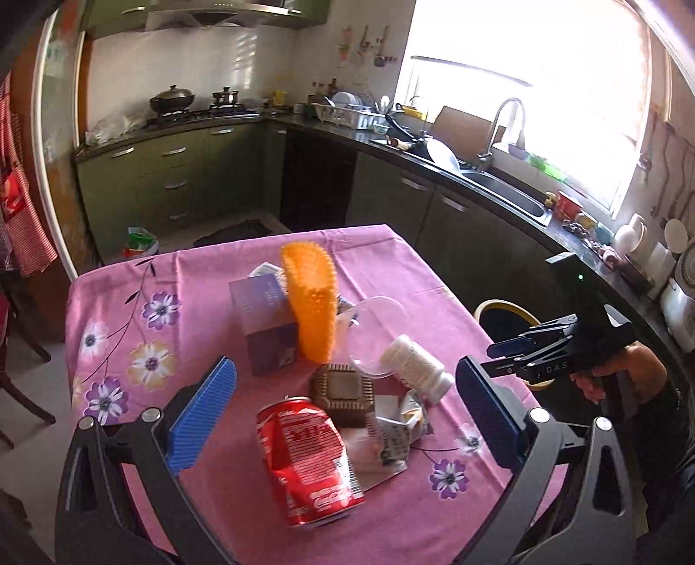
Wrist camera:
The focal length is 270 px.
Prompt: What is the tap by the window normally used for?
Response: It is used to run water into the sink for washing things.

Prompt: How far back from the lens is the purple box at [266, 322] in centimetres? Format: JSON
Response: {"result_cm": 23.7}

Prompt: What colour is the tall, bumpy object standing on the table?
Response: Orange

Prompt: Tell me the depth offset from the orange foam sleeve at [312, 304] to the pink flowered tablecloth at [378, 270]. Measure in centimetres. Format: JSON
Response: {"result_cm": 24.1}

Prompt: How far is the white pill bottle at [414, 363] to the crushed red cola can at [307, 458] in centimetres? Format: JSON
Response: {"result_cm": 14.8}

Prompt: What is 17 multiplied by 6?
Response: 102

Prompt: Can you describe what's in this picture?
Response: A gripper is held over a table with a flowered cloth and an assortment of small items and packaging on it, in a kitchen with a stove and a sink.

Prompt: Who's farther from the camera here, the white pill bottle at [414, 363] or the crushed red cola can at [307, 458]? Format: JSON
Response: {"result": "white pill bottle"}

